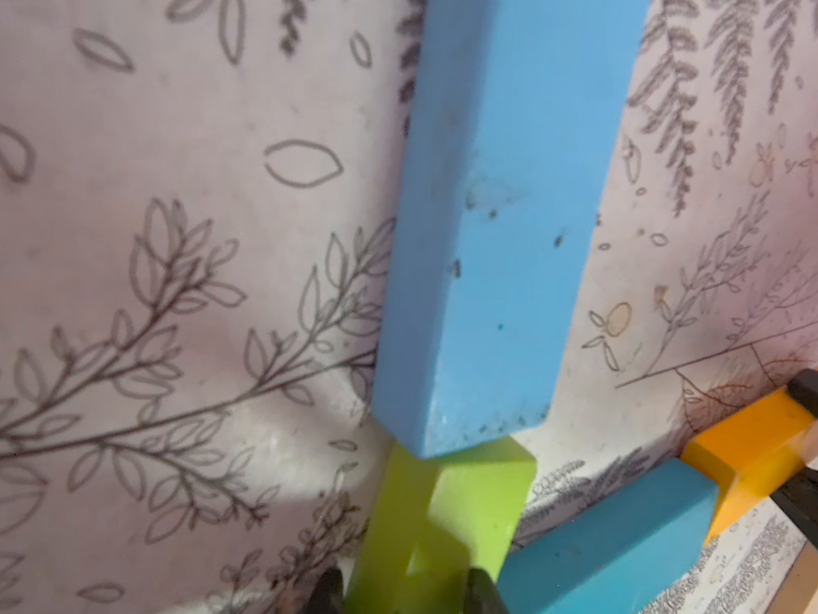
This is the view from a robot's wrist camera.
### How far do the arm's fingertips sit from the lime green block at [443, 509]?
2cm

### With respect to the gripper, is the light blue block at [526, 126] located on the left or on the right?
Right

